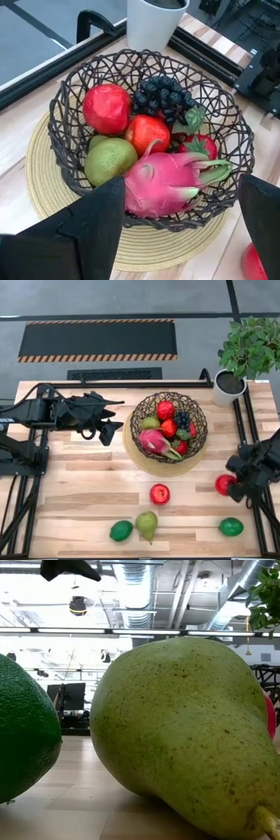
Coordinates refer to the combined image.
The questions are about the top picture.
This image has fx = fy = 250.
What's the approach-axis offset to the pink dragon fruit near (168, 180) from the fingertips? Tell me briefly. 19.0 cm.
